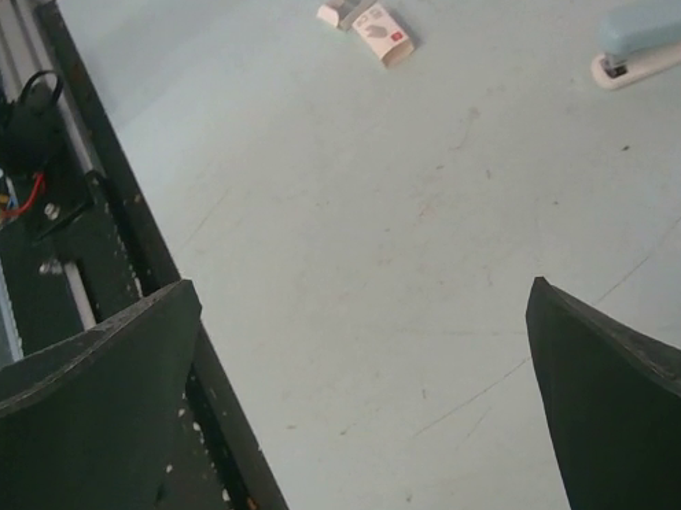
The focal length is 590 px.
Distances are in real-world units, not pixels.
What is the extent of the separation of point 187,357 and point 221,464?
0.305 metres

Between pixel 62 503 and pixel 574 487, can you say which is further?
pixel 574 487

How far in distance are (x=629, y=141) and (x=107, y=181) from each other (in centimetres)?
45.9

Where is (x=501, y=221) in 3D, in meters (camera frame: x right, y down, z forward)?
(0.114, -0.024, 0.411)

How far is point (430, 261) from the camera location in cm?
41.9

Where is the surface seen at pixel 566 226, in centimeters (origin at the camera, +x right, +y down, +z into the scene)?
(15.3, -1.9, 39.3)

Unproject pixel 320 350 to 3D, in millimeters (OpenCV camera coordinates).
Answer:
(-13, 67, 424)

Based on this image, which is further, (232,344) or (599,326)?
(232,344)

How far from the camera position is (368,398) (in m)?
0.398

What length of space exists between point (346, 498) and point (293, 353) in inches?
4.13

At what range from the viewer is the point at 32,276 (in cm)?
54.7

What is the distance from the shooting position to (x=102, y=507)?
3.91 inches

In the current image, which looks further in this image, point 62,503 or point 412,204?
point 412,204

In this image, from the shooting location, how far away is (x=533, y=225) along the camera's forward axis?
40.1 cm

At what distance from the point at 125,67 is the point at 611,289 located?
20.54 inches

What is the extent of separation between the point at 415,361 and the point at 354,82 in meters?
0.249

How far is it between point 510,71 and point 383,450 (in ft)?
0.978

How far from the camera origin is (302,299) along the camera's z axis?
0.444m

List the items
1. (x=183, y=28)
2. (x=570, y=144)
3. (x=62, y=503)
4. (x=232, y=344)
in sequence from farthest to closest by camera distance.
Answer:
1. (x=183, y=28)
2. (x=232, y=344)
3. (x=570, y=144)
4. (x=62, y=503)

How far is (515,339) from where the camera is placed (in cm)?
37.8

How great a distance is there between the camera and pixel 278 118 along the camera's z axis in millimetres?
521

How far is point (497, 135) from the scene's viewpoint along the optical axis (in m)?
0.438

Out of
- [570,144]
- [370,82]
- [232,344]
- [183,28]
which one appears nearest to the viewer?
[570,144]
